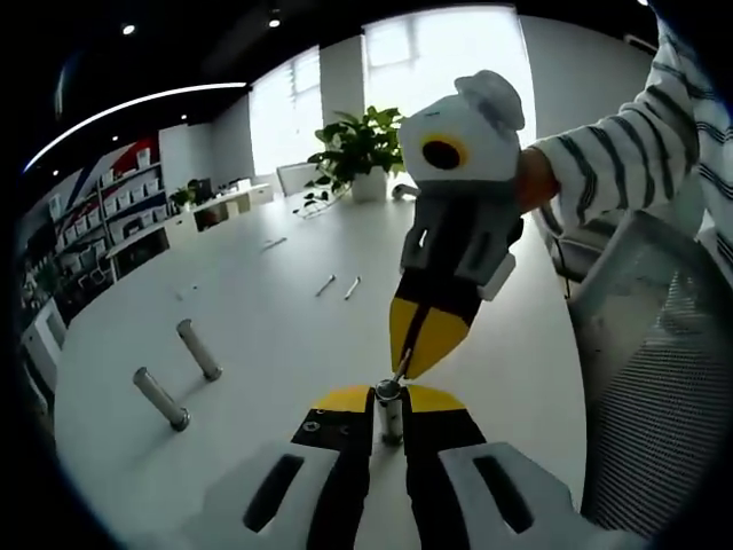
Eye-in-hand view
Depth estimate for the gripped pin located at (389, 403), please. Approx. 4.5in.
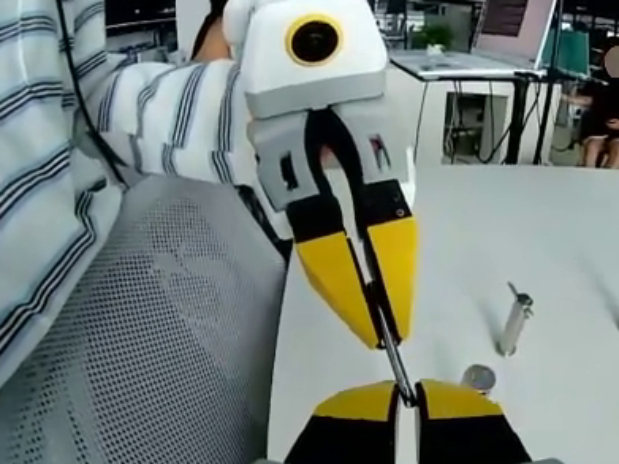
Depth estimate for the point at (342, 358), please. Approx. 10.3in.
